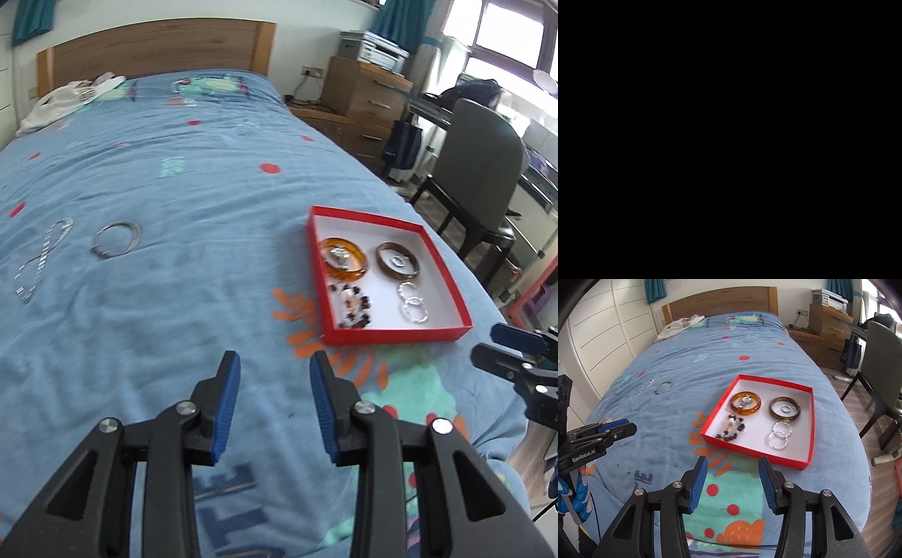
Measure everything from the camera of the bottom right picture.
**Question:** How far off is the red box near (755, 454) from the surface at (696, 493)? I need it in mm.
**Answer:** About 160 millimeters

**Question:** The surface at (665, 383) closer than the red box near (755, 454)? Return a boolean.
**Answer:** False

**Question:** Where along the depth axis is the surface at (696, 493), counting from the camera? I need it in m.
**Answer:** About 0.075 meters

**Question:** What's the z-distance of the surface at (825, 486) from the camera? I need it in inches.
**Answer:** About 6.9 inches

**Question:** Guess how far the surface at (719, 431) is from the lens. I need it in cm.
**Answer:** About 28.5 centimeters

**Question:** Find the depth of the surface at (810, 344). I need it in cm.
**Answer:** About 114.8 centimeters

